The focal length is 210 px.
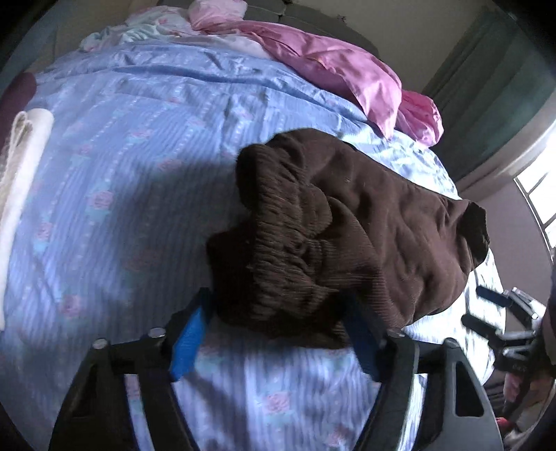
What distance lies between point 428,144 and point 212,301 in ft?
2.998

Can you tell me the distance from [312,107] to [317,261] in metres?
0.336

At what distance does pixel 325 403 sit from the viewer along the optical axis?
12.3 centimetres

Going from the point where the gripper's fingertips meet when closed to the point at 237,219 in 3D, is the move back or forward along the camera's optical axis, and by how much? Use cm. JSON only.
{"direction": "forward", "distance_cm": 3.8}

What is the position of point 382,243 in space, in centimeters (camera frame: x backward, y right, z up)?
(-17.8, 9.8, -0.7)

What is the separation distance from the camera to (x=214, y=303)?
0.390 feet

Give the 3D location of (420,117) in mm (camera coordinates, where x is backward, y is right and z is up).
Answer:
(-564, 539, 441)

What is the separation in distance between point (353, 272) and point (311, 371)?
84 mm

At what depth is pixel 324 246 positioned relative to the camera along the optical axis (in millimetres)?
112

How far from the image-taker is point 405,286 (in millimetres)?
171

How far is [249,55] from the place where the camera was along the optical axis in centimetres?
35.5

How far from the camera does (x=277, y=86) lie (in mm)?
327

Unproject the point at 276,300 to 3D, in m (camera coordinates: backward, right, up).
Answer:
(-0.099, 0.001, -0.031)

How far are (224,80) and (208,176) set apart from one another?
0.243 metres

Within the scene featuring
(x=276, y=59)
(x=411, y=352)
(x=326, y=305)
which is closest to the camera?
(x=411, y=352)

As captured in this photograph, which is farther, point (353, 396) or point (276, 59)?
point (276, 59)

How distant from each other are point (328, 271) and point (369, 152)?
12.93 inches

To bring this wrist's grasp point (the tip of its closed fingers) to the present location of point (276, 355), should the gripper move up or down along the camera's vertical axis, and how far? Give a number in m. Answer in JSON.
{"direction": "down", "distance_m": 0.048}

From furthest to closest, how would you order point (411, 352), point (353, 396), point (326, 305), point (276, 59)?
point (276, 59)
point (353, 396)
point (326, 305)
point (411, 352)

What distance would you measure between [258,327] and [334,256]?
2.31 inches

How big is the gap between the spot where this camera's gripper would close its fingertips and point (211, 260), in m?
0.046

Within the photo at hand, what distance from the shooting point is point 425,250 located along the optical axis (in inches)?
7.75

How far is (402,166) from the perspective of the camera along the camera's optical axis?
0.405m

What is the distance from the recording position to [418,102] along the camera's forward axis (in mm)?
566

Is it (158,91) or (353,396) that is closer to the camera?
(353,396)

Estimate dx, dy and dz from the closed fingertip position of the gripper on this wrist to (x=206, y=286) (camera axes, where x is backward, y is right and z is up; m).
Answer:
(-0.005, -0.046, 0.001)

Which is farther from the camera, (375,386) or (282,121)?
(282,121)
